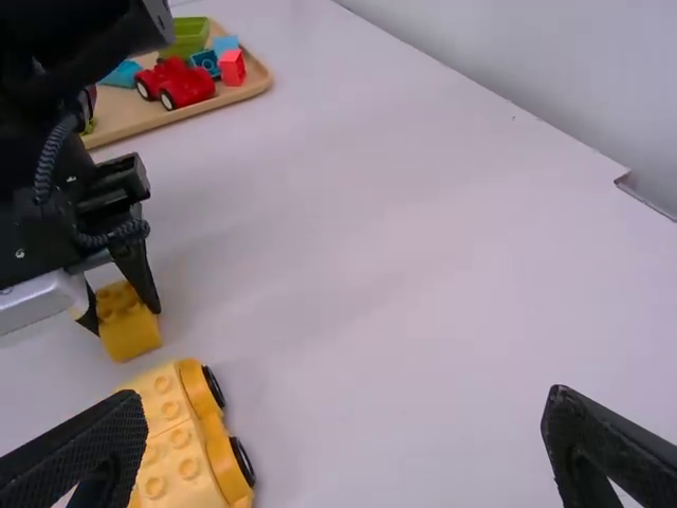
[INFO] the surface at (305, 82) distance from lens: 51.3 centimeters
[INFO] which nearer the surface at (618, 443) or the surface at (132, 242): the surface at (618, 443)
[INFO] the surface at (205, 246)/the surface at (437, 410) farther from lens: the surface at (205, 246)
[INFO] the surface at (383, 47) minus the surface at (400, 126) depth: 12.7 centimeters
[INFO] the surface at (132, 242)–the surface at (305, 82) distance: 36.7 centimeters
[INFO] dist the surface at (383, 47) to the surface at (618, 443): 59.3 centimeters
